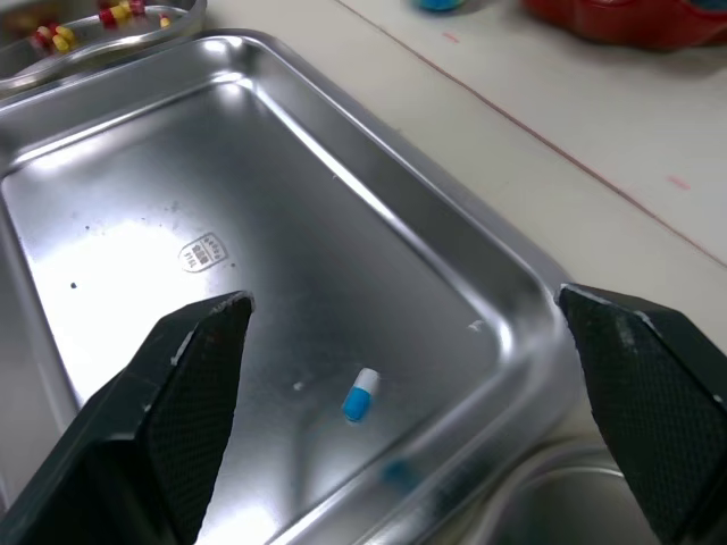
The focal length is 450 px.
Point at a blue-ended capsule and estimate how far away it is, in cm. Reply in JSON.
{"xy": [357, 403], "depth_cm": 16.3}
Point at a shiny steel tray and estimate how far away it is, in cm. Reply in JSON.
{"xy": [195, 170], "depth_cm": 25.0}
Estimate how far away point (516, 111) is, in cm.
27.0
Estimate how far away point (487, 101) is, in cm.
27.4
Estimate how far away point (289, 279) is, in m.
0.202
